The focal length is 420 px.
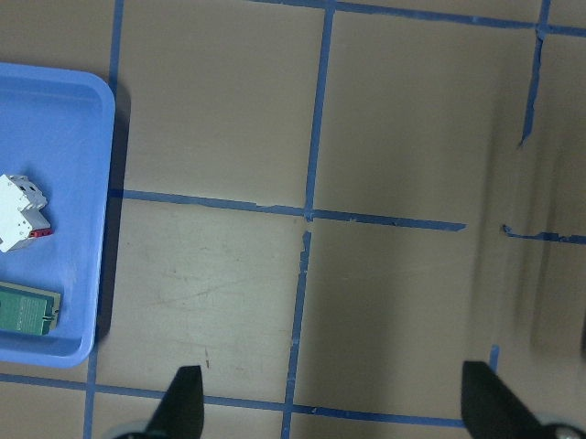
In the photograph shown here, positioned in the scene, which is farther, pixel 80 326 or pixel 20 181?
pixel 80 326

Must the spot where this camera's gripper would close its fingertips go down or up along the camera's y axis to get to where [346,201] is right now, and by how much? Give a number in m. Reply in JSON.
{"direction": "up", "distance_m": 0.081}

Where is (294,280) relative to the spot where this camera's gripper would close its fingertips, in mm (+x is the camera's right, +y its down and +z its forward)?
(-14, 13, 345)

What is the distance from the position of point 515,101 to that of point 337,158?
0.707 ft

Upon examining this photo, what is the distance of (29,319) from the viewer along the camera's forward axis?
48.0 centimetres

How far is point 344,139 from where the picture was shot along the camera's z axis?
495mm

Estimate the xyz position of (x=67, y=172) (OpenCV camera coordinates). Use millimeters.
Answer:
(-267, -57, 496)

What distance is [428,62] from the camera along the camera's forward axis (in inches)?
19.23

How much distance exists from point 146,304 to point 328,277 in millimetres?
220

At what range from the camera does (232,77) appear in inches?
19.31

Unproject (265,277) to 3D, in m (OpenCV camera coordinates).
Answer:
(-0.036, 0.067, 0.506)

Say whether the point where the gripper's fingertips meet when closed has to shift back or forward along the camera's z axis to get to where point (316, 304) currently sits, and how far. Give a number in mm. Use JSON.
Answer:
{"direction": "forward", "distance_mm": 347}

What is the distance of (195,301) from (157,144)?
190mm

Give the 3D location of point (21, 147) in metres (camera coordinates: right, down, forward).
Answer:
(-0.320, -0.086, 0.495)

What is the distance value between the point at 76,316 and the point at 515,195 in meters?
0.539

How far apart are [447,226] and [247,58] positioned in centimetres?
30.4

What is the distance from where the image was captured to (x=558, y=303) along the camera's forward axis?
50.6 cm

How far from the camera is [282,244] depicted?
50.3cm

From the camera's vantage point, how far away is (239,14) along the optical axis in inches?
19.12

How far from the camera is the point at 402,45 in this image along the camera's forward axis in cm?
48.7

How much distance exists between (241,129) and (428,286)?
0.288m

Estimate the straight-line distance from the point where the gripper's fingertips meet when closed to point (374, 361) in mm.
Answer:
378

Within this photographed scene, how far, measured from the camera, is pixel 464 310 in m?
0.507
